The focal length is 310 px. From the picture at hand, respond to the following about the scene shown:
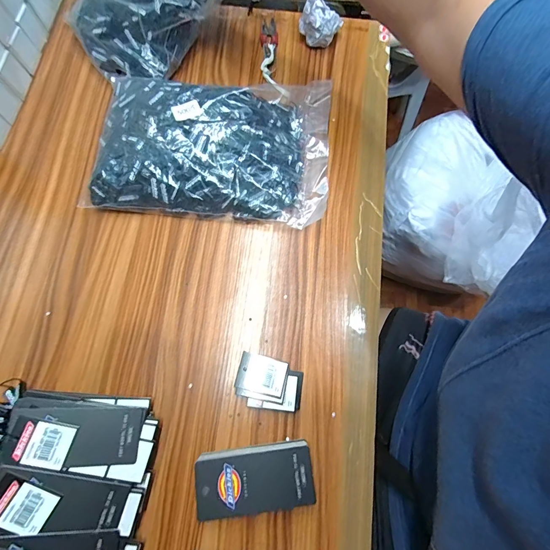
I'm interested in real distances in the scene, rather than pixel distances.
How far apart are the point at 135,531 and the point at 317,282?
0.996 ft

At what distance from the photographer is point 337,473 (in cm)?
31.2

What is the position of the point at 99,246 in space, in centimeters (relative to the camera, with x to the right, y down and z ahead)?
(-21.1, -3.4, 37.3)

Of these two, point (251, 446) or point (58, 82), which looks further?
point (58, 82)

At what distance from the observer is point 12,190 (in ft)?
1.279

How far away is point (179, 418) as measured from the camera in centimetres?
32.3

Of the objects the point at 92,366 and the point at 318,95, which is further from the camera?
the point at 318,95

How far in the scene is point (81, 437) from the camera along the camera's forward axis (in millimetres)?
284

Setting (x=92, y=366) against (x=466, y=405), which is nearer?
(x=466, y=405)

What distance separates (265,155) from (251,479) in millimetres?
343

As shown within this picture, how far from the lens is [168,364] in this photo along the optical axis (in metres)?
0.341

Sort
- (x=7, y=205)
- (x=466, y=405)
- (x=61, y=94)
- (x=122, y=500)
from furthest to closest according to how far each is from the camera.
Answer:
(x=61, y=94) > (x=7, y=205) > (x=122, y=500) > (x=466, y=405)

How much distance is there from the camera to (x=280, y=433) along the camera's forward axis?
321 mm

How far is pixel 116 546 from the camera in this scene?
276mm

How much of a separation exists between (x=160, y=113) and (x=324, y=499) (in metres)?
0.446

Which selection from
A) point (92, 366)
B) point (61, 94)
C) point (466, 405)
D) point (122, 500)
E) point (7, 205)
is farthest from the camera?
point (61, 94)

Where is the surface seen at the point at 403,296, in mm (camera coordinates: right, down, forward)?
(529, 87, 1279)

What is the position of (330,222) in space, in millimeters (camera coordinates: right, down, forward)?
(69, -64, 382)

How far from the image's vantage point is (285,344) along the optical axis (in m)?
0.346

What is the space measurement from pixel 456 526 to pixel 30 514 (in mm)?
337

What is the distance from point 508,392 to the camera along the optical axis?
20.1 centimetres

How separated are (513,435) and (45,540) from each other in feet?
1.205

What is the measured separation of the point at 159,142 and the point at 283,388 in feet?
0.989
